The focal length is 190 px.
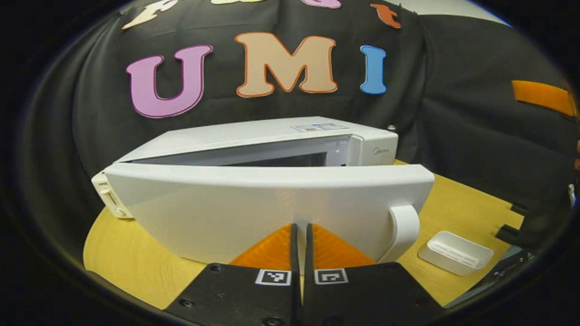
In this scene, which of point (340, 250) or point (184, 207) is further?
point (184, 207)

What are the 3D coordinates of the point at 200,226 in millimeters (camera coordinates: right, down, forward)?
(-87, 70, 161)

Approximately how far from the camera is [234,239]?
16.8 centimetres

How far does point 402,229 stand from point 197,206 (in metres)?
0.171

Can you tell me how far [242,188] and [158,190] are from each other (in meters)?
0.084

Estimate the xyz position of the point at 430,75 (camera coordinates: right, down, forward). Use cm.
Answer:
(67.3, -48.3, 63.5)

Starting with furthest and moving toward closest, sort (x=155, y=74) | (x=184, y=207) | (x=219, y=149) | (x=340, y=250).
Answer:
(x=155, y=74) > (x=219, y=149) > (x=184, y=207) > (x=340, y=250)

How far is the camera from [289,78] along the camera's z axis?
1.908ft

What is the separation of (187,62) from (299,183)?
0.599 meters

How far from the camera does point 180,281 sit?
8.80 inches

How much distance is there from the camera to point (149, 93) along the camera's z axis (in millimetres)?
456

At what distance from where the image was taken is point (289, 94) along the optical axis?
0.607 m

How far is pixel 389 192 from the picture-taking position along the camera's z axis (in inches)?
5.09

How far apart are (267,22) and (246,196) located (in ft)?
2.176

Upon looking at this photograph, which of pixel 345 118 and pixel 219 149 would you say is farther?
pixel 345 118

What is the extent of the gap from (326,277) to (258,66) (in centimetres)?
63.3

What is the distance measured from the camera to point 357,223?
0.146m

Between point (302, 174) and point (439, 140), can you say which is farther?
point (439, 140)

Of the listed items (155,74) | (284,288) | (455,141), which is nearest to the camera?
(284,288)

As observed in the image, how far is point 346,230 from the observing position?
151 millimetres

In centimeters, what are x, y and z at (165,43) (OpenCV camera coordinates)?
(-42.2, -43.7, 40.0)

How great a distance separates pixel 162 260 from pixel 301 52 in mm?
765

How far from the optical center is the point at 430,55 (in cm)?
58.5
